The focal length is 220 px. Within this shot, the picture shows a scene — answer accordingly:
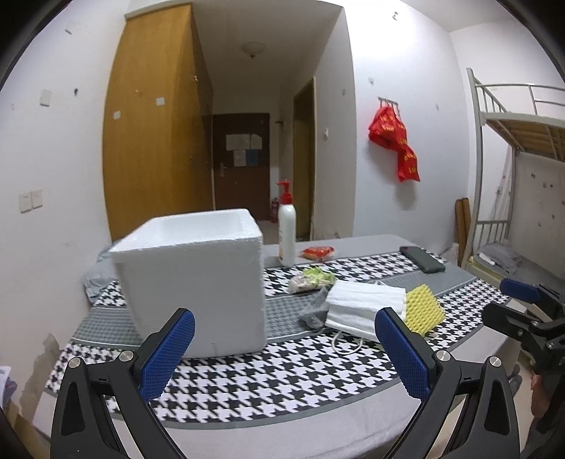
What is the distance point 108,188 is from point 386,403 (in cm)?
181.4

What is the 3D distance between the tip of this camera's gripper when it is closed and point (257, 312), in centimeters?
12.7

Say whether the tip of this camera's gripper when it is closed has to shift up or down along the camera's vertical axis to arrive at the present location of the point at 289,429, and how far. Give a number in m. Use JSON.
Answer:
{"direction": "down", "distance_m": 0.150}

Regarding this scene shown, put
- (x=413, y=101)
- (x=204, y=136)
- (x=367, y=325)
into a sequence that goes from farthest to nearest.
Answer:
(x=204, y=136), (x=413, y=101), (x=367, y=325)

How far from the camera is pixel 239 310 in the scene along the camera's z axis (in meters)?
0.239

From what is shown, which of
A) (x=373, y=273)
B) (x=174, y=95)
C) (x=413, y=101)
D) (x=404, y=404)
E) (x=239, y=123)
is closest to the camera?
(x=404, y=404)

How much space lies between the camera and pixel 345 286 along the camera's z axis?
0.332 meters

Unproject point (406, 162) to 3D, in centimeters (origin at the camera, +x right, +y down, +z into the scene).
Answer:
(94.4, -63.5, 139.5)

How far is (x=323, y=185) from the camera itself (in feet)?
6.637

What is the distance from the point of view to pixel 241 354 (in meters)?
0.264

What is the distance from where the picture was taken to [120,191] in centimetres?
120.1

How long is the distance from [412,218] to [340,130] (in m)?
0.970

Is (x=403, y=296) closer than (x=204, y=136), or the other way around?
(x=403, y=296)

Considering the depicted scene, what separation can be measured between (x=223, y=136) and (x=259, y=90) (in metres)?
1.142

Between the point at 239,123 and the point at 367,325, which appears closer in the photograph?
the point at 367,325

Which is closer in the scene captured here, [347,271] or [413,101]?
[347,271]

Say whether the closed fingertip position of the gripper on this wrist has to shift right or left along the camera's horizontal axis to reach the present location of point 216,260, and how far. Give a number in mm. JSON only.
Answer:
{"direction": "left", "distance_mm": 68}

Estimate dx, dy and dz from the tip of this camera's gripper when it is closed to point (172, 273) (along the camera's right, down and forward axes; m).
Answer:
(-0.116, -0.006, 0.073)

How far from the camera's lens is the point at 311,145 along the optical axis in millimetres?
2351

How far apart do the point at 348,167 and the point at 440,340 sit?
4.952ft

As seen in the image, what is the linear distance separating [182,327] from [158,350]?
2.3 centimetres

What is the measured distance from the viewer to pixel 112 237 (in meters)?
1.286

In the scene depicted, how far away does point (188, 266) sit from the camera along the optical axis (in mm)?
206

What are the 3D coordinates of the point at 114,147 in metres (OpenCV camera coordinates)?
(-1.209, -0.698, 1.079)

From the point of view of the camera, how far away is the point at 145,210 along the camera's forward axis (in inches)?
51.14

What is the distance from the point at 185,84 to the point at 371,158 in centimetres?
163.5

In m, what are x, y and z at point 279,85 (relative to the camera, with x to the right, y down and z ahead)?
(-0.095, -2.963, 3.223)
